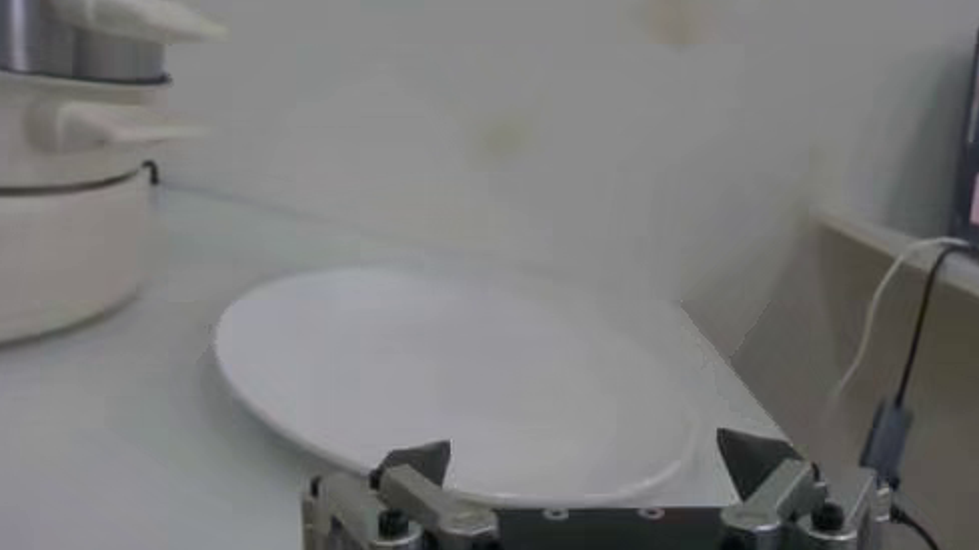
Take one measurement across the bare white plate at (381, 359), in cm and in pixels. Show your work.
Physical size ~ 29.4 cm
Edge pixels: (216, 328), (694, 439)
Size in the image = sqrt((694 - 216)**2 + (439 - 328)**2) = 491 px
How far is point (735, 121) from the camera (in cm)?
77.3
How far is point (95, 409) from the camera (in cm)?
33.6
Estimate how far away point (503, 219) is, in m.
0.775
